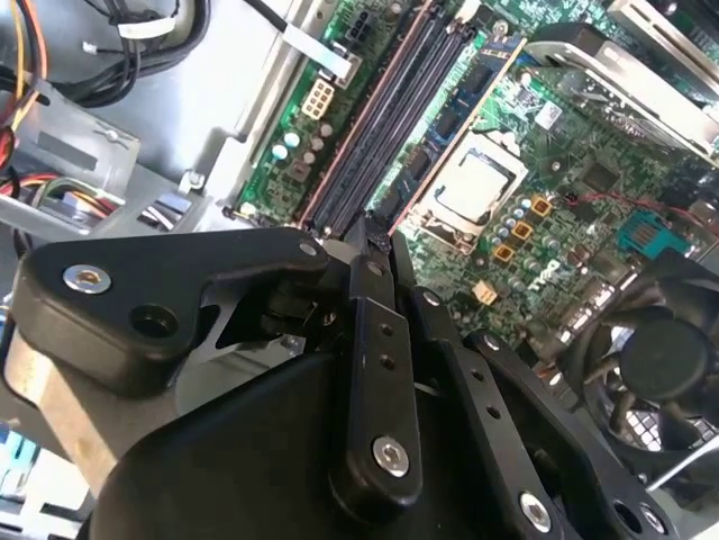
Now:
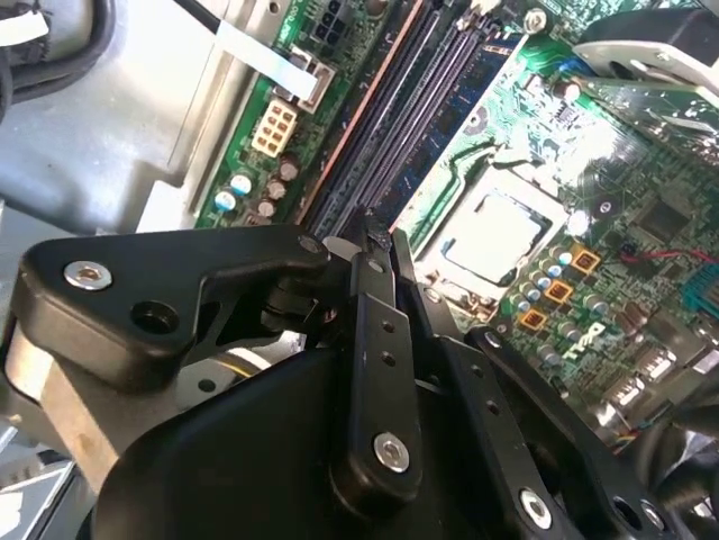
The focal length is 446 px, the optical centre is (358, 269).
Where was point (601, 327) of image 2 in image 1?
[557, 264]
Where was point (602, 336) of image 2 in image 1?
[558, 272]
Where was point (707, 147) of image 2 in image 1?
[608, 114]
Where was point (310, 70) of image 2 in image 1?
[345, 58]
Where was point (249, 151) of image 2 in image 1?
[298, 117]
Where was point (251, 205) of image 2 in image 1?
[297, 156]
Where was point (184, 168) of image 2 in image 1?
[247, 129]
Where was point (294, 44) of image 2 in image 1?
[334, 40]
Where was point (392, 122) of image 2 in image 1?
[399, 98]
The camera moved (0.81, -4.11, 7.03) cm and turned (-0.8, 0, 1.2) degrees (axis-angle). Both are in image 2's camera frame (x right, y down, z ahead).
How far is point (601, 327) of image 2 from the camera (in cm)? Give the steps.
In image 1: (557, 264)
Lens distortion: small
Without the rotation = (557, 264) rotated by (0.8, 0, -1.2) degrees = (557, 254)
Disparity in y = 254 - 327 = -73 px
Pixels from centre = 254 - 269 = -15 px
Depth = (focal length × move down - pixels from centre × move ahead) / disparity = (446 × (-4.11) - (-15) × 7.03) / (-73) = (-1833.06 - (-105.45)) / (-73) = -1727.61 / (-73) = 23.7 cm
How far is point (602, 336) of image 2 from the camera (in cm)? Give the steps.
In image 1: (558, 272)
Lens distortion: small
Without the rotation = (558, 272) rotated by (0.8, 0, -1.2) degrees = (558, 262)
Disparity in y = 262 - 336 = -74 px
Pixels from centre = 262 - 269 = -7 px
Depth = (focal length × move down - pixels from centre × move ahead) / disparity = (446 × (-4.11) - (-7) × 7.03) / (-74) = (-1833.06 - (-49.21)) / (-74) = -1783.85 / (-74) = 24.1 cm
